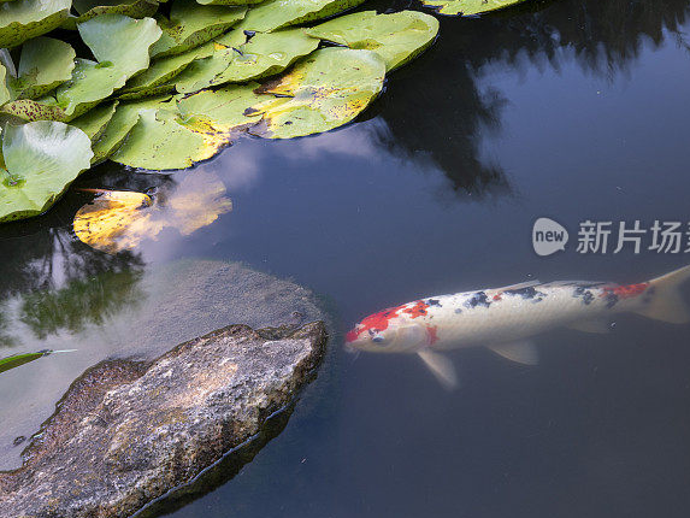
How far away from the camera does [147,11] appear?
4.25m

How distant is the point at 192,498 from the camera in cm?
234

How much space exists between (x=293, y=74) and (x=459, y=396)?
2.20m

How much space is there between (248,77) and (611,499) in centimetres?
270

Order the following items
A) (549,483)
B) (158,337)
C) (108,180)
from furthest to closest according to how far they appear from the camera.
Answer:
(108,180), (158,337), (549,483)

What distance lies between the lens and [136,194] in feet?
11.6

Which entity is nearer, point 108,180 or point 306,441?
point 306,441

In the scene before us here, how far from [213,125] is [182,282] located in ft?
3.42

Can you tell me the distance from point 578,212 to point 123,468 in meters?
2.02

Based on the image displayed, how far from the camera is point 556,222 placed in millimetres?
3101

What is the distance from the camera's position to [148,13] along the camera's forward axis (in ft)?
14.1

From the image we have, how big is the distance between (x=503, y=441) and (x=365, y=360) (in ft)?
1.80

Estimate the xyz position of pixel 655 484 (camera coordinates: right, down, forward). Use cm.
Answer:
(92, 67, 228)

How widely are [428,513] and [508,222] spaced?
1341 mm

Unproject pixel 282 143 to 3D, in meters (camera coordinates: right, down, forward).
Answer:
(-0.32, -0.59, 3.80)

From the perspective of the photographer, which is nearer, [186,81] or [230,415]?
[230,415]

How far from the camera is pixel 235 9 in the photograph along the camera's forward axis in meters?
4.47

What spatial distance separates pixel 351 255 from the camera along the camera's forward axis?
311 centimetres

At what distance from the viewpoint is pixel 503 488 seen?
90.6 inches

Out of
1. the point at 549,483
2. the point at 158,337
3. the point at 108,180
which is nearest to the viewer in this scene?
the point at 549,483

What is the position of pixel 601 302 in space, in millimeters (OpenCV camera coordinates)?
(929, 158, 2762)

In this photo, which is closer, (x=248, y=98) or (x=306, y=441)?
(x=306, y=441)

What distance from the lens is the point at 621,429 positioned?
7.96ft
